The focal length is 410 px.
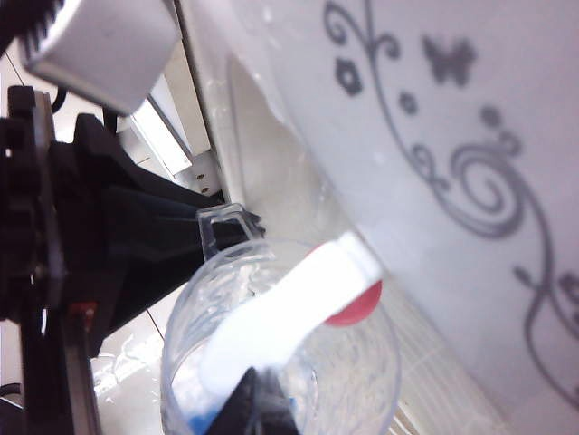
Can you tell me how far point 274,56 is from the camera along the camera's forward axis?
0.273 feet

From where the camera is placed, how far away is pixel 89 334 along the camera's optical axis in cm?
13.0

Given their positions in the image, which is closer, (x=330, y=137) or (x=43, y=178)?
(x=330, y=137)

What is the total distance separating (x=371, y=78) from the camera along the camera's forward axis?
0.198 ft

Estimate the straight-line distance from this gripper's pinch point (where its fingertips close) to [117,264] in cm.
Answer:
5.9

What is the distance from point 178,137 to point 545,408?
378mm

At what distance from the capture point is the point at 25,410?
10.5 centimetres

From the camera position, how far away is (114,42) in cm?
8.0

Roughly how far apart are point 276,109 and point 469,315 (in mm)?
60

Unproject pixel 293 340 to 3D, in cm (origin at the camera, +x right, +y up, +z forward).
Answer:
(0.0, -2.9, 9.6)

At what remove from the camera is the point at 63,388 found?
0.369 feet

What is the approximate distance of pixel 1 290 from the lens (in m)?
0.108

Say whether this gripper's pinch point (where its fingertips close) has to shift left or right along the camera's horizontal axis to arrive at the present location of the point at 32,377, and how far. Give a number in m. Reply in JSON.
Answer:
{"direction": "left", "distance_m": 0.061}

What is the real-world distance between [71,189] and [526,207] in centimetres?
13.7

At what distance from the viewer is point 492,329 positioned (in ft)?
0.212

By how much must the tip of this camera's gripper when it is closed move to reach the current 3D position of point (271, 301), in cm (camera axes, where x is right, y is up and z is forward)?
(0.3, 1.7, 0.3)

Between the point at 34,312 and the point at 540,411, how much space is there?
123 millimetres

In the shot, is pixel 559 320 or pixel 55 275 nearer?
pixel 559 320

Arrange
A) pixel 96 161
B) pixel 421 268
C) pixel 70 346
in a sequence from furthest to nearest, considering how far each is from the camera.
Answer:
pixel 96 161 → pixel 70 346 → pixel 421 268

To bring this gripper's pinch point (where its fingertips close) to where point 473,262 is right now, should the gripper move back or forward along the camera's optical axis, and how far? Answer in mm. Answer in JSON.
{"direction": "back", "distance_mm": 35}

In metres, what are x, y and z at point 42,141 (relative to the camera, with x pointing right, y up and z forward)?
(-0.085, 0.025, 0.139)

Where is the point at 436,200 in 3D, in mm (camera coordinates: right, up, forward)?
(21, 2, 61)

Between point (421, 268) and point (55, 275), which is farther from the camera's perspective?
point (55, 275)

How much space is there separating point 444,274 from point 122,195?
0.383 ft

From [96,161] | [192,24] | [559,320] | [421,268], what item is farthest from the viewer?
[192,24]

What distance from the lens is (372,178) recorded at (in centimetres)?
7.3

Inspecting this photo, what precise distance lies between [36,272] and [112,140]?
6.1 cm
